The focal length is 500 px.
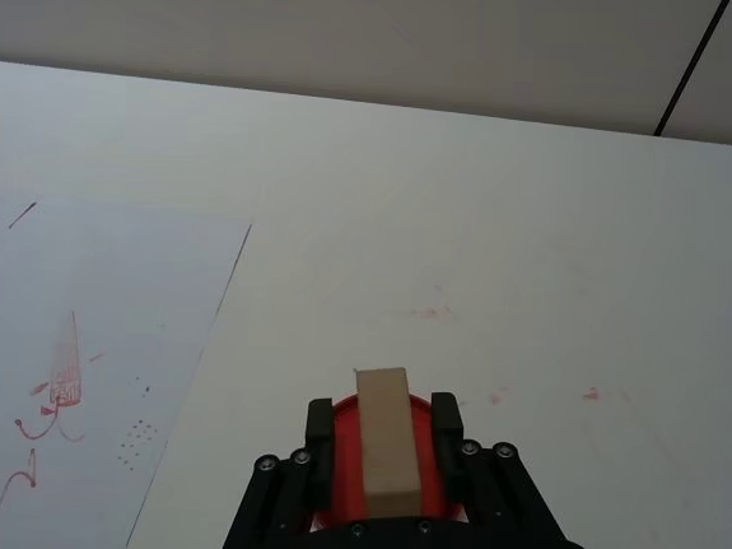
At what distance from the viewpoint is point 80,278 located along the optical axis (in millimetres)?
269

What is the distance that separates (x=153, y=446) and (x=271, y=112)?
23.5 centimetres

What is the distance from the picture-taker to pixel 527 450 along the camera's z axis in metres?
0.212

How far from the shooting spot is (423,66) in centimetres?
34.4

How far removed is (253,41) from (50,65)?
178 mm

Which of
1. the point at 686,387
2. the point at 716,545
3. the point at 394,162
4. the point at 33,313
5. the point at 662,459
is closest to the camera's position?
the point at 716,545

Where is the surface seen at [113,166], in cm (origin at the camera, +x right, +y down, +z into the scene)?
(-16.1, -6.9, 32.2)

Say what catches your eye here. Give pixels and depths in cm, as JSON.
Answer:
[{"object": "stamp", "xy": [385, 440], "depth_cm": 14.9}]

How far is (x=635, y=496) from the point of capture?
0.656 ft

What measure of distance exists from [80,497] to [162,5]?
0.310 m

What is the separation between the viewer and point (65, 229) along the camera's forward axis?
0.290 meters

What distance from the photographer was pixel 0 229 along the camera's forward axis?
28.9cm

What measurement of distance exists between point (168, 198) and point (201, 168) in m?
0.030

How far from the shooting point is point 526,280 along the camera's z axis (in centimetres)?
27.1

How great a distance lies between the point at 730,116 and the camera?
329mm

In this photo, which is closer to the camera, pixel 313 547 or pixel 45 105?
pixel 313 547

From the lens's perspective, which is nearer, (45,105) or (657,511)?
(657,511)

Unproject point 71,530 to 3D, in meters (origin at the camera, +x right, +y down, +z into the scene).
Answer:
(-0.113, 0.099, 0.190)
